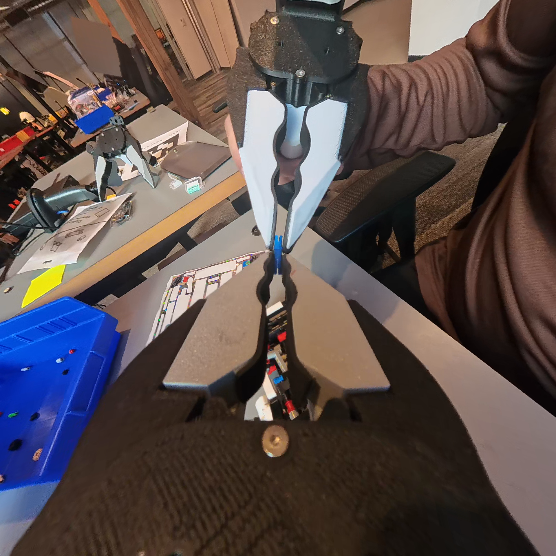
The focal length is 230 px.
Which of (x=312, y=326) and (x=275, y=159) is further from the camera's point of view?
(x=275, y=159)

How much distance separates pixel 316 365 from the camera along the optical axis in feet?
0.23

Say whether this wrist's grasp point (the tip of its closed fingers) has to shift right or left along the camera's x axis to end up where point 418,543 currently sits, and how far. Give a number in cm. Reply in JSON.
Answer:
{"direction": "right", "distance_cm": 2.3}

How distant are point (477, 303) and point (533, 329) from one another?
0.06 m

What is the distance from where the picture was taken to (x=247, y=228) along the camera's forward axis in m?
0.46

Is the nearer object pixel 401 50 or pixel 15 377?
pixel 15 377

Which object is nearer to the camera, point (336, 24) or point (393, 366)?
point (393, 366)

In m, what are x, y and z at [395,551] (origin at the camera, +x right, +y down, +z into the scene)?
(0.019, 0.043, 0.037)

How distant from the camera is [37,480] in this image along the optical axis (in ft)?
0.76

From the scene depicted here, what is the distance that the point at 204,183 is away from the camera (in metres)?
0.45

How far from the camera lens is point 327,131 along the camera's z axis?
145 mm

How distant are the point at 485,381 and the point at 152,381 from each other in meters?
0.26

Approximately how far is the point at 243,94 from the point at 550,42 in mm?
280

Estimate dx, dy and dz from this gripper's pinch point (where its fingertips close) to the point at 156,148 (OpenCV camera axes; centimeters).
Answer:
(-37.3, -38.2, 56.5)

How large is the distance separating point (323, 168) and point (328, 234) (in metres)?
0.23

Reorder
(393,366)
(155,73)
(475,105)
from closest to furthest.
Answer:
(393,366) < (475,105) < (155,73)

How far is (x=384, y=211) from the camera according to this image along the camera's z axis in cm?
35.3

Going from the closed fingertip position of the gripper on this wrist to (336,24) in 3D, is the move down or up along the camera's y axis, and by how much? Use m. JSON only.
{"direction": "up", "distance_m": 0.152}

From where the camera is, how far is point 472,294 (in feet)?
0.86

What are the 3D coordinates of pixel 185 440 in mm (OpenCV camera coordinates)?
(-20, 35, 50)

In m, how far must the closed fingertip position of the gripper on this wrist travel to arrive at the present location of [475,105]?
0.31

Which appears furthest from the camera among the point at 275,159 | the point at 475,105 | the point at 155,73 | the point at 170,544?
the point at 155,73

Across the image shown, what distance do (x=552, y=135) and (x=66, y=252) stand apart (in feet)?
2.16

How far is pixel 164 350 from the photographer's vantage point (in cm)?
7.4

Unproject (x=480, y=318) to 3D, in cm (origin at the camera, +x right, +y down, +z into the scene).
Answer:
(22.1, 4.4, 25.5)

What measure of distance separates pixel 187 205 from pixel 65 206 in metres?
0.40

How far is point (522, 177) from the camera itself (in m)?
0.21
